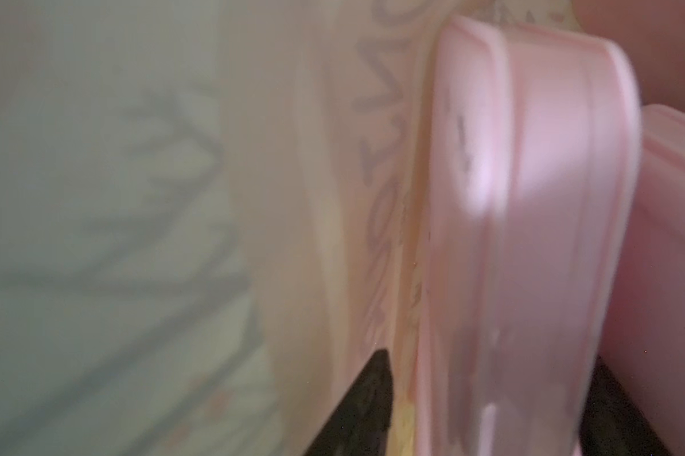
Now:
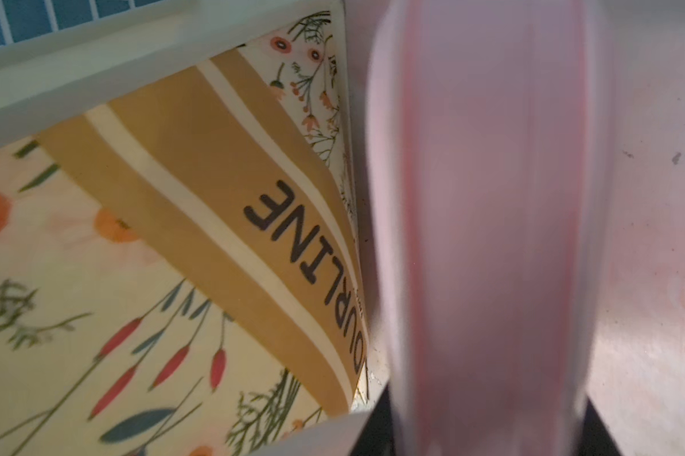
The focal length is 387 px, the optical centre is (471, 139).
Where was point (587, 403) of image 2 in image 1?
on the gripper
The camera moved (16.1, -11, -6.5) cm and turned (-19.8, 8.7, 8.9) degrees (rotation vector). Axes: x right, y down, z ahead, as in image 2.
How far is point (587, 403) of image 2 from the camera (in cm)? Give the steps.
Match in image 1: it moves with the camera, so can't triangulate
Estimated depth: about 7.5 cm
